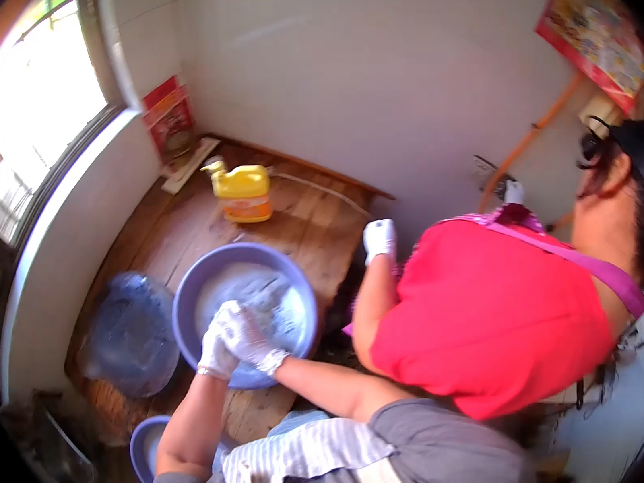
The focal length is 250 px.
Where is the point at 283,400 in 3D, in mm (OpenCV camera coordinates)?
(-107, 424, 557)

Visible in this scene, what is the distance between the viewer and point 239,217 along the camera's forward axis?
0.74 meters

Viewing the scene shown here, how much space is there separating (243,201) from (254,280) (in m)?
0.22

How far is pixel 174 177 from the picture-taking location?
2.766 ft

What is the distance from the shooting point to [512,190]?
0.56 metres

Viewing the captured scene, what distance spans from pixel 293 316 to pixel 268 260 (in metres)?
0.16

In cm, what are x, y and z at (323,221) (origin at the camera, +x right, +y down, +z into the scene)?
(0.6, -6.4, 80.0)

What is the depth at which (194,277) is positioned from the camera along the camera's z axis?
1.826 ft

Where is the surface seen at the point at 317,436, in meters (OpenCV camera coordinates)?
(-0.008, 0.229, 0.225)

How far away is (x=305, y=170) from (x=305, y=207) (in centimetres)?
17.0

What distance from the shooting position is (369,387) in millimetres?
316

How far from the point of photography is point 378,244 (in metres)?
0.51

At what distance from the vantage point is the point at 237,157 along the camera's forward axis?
3.000 ft

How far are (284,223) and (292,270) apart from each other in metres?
0.24

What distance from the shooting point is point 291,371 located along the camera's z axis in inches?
15.31

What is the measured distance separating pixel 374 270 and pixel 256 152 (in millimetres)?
720

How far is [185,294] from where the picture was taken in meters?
0.54
